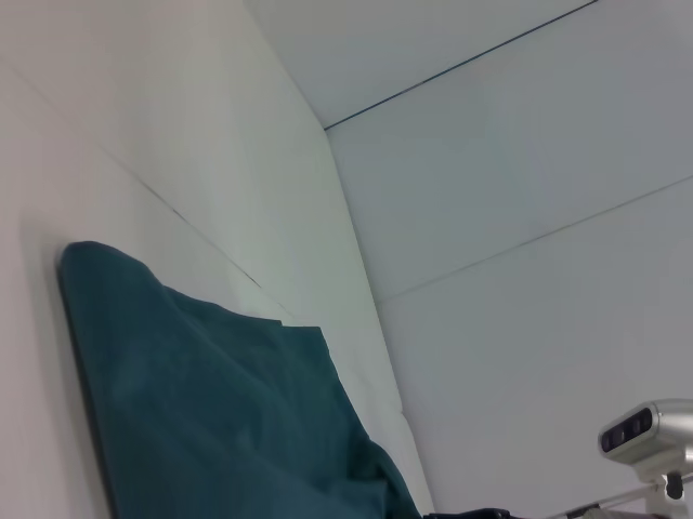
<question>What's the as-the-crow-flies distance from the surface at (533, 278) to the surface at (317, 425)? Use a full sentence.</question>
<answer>Measured in 3D, the distance from the surface at (533, 278) to the surface at (317, 425) is 19.8 in.</answer>
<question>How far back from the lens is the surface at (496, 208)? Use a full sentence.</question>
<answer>The camera's distance to the surface at (496, 208) comes out to 40.3 in.</answer>
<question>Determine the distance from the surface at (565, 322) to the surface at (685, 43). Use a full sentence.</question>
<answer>The distance separating the surface at (565, 322) and the surface at (685, 43) is roughly 18.6 in.</answer>
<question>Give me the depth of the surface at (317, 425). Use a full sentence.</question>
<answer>The camera's distance to the surface at (317, 425) comes out to 22.4 in.</answer>
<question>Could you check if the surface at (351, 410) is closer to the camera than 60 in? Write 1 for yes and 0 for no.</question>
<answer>1</answer>
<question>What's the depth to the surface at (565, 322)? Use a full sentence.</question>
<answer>Looking through the camera, the surface at (565, 322) is about 35.9 in away.</answer>
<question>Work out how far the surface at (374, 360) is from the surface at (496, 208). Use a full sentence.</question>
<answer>The distance of the surface at (374, 360) from the surface at (496, 208) is about 12.7 in.</answer>
